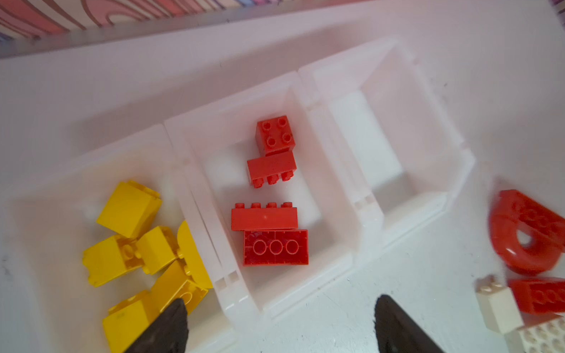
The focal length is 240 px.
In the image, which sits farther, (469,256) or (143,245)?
(469,256)

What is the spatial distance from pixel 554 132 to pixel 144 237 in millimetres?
548

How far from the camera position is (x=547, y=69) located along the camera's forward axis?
0.380 m

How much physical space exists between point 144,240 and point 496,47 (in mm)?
533

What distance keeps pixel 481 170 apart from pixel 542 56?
0.231 m

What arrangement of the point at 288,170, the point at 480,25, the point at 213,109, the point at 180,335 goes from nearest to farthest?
the point at 180,335 < the point at 213,109 < the point at 288,170 < the point at 480,25

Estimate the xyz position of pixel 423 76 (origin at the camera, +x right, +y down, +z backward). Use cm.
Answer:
(13.8, -9.2, -23.9)

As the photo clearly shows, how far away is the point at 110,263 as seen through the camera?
0.201 m

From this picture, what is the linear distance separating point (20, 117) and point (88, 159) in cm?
15.4

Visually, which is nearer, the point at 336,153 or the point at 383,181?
the point at 336,153

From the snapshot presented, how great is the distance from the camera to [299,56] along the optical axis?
312mm

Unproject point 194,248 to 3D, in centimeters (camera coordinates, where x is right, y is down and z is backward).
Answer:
(-7.9, 6.0, -21.2)

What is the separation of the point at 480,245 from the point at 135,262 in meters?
0.388

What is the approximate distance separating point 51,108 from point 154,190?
5.49 inches

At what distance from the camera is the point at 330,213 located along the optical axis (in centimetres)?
24.5

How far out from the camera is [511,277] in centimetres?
29.9

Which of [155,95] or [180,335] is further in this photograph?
[155,95]

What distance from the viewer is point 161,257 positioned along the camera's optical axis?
208 mm

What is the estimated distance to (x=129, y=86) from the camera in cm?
26.9

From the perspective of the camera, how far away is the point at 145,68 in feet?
0.906

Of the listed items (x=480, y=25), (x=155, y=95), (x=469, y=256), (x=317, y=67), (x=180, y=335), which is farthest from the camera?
(x=480, y=25)

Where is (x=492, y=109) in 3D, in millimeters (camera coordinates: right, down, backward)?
(298, -88, -346)

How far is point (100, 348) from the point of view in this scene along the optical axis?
183 mm
